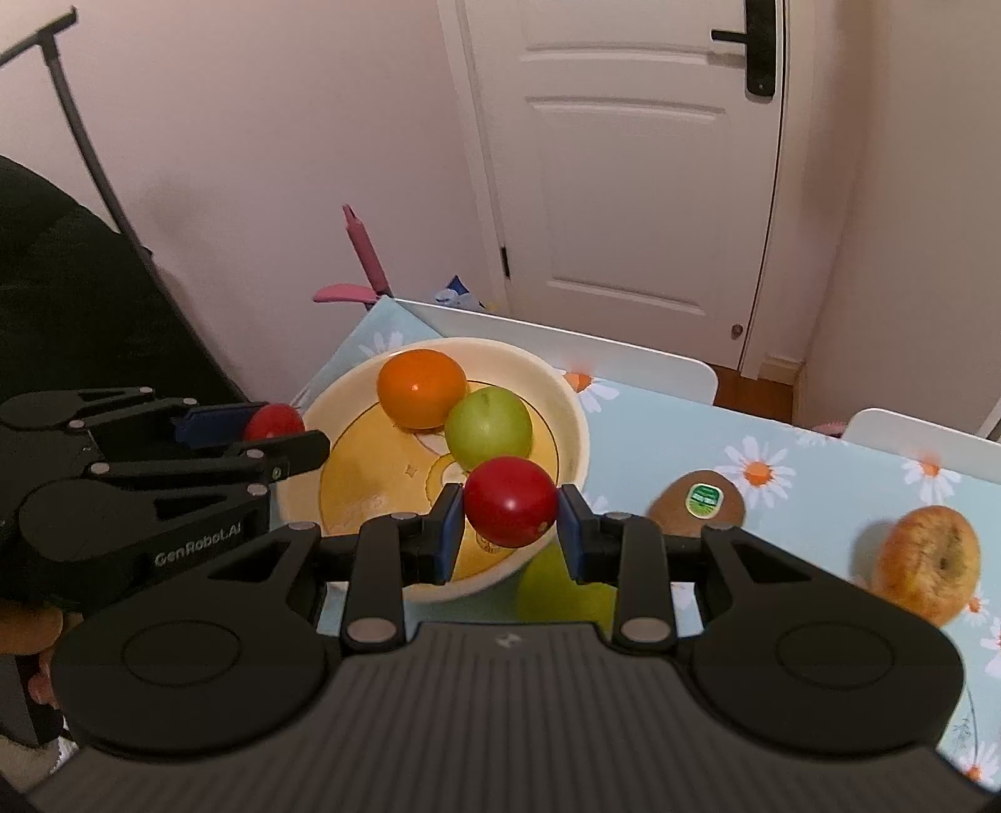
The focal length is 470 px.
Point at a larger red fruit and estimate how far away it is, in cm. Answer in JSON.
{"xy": [508, 495], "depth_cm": 13.1}
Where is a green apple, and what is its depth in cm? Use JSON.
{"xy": [488, 424], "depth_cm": 26.4}
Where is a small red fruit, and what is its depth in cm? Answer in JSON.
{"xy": [276, 419], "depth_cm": 18.9}
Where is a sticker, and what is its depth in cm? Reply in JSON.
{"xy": [704, 501], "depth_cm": 22.4}
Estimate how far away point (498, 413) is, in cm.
26.6
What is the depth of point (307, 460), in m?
0.18
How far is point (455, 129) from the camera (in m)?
1.12
